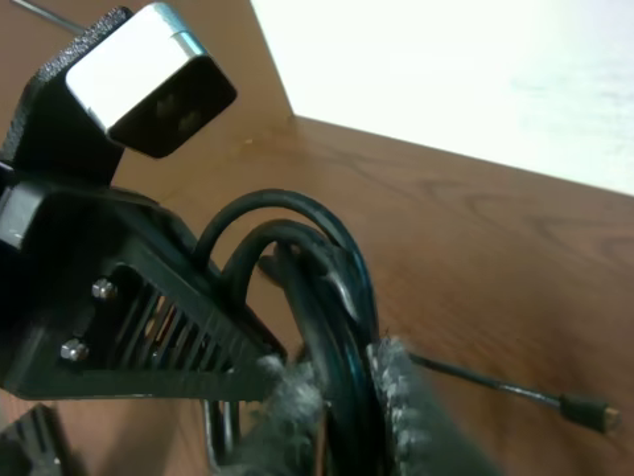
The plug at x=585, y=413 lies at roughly 15.2 inches from the camera.
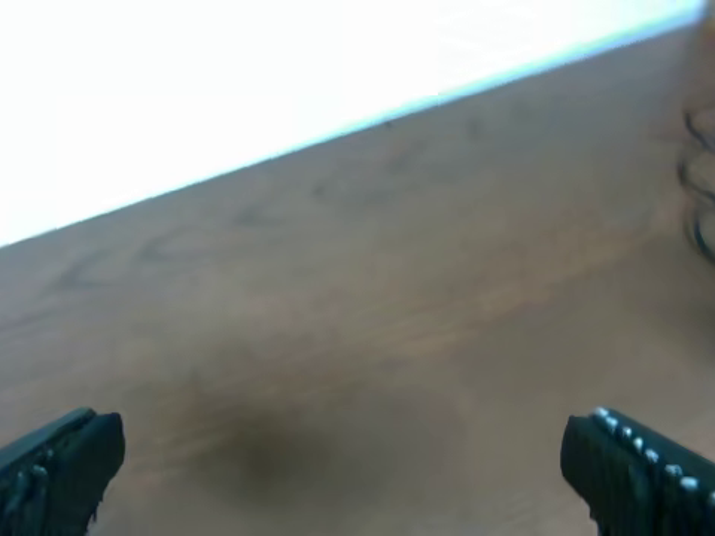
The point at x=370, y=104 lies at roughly 26.6 inches from the camera.
